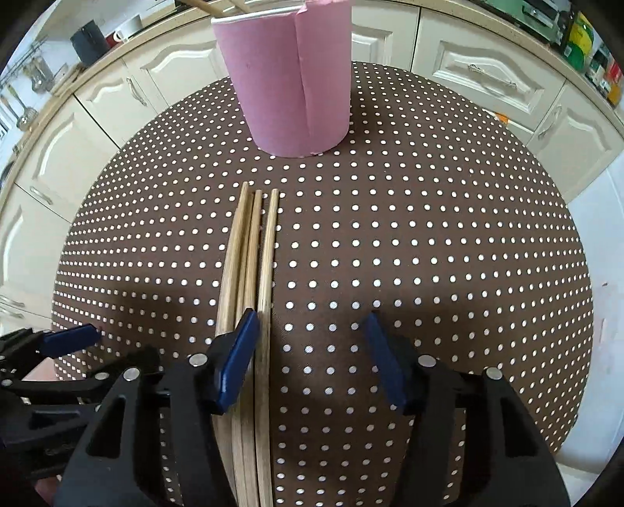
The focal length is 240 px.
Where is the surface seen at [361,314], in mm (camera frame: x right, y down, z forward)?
(26, 32, 120)

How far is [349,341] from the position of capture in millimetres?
116

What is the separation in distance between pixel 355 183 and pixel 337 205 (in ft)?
0.066

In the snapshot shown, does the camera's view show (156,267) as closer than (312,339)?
No

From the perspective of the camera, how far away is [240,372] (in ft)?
0.260

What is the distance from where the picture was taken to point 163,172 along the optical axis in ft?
0.558

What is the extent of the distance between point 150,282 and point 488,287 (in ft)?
0.719

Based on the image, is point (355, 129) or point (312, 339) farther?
point (355, 129)

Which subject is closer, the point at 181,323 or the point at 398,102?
the point at 181,323

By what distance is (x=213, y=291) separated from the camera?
0.430 feet

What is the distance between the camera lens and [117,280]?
14.0 cm

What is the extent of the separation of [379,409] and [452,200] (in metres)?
0.136

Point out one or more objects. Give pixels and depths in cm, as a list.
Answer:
- pink cup (296,78): 9.8 cm
- dotted tablecloth (429,254): 12.8 cm

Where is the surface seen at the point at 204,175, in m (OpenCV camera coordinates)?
(-0.081, -0.059, 0.162)

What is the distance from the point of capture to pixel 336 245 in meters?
0.135

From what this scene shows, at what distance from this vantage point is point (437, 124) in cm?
16.5

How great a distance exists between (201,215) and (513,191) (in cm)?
24.0

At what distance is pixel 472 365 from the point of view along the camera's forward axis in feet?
0.340
